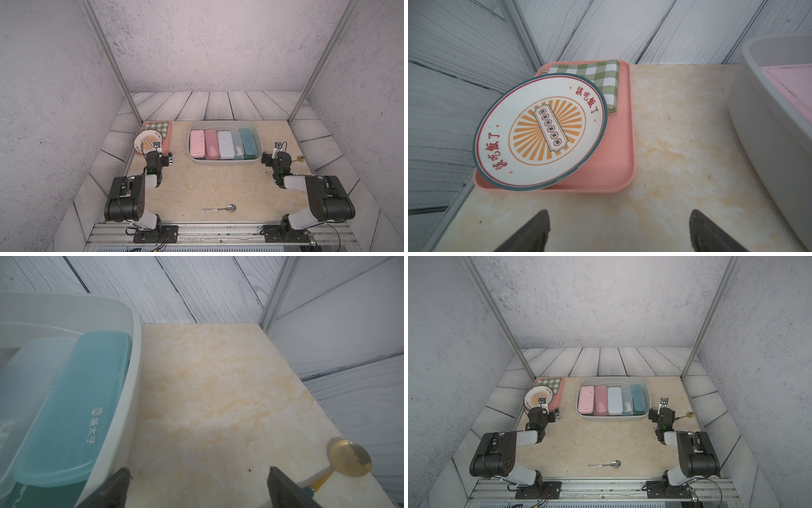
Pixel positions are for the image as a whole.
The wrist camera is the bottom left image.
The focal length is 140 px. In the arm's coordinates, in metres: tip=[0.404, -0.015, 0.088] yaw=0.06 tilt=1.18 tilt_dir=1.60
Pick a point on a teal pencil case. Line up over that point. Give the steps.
Teal pencil case: pixel (72, 412)
Spot straight below the gripper: (194, 487)
Gap right in the picture: about -0.130 m
Gap up in the picture: about 0.051 m
Picture right, in the arm's axes = (cos(yaw), sin(yaw)) = (cos(0.06), sin(0.06)) = (0.998, 0.060)
Picture up, in the arm's axes = (-sin(yaw), cos(yaw)) = (-0.060, 0.998)
Move = gap right * picture right + gap up * picture up = -0.130 * (0.998, 0.060) + 0.051 * (-0.060, 0.998) = (-0.133, 0.043) m
Target = tip + move = (0.404, -0.015) + (-0.133, 0.043) = (0.271, 0.028) m
Length of the move = sqrt((-0.133)^2 + 0.043^2) = 0.140 m
Lined up already (within 0.02 m)? 0.140 >= 0.02, so no
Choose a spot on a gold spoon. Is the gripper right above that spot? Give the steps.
Gold spoon: pixel (350, 461)
Spot straight below the gripper: (194, 487)
Gap right in the picture: about 0.190 m
Gap up in the picture: about 0.027 m
Picture right, in the arm's axes = (cos(yaw), sin(yaw)) = (cos(0.06), sin(0.06)) = (0.998, 0.060)
Picture up, in the arm's axes = (-sin(yaw), cos(yaw)) = (-0.060, 0.998)
Move = gap right * picture right + gap up * picture up = 0.190 * (0.998, 0.060) + 0.027 * (-0.060, 0.998) = (0.188, 0.038) m
Target = tip + move = (0.404, -0.015) + (0.188, 0.038) = (0.592, 0.023) m
Length of the move = sqrt(0.188^2 + 0.038^2) = 0.192 m
Lined up (within 0.02 m)? 0.192 >= 0.02, so no
